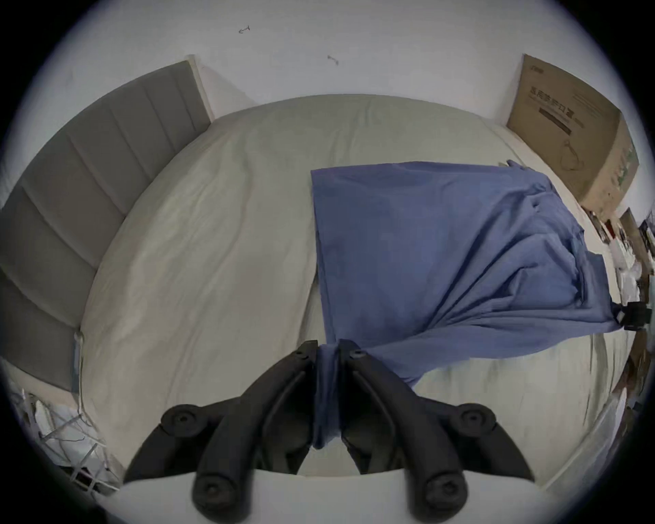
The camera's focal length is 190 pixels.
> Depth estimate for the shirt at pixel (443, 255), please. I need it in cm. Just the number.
18.4
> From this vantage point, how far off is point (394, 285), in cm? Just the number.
17.5
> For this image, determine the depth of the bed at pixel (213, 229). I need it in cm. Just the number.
23.3
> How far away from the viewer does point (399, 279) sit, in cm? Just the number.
17.7
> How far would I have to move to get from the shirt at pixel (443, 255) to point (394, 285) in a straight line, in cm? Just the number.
6.7
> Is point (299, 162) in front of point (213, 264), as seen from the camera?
Nope
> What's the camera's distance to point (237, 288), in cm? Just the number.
18.6
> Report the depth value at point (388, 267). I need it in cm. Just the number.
18.5
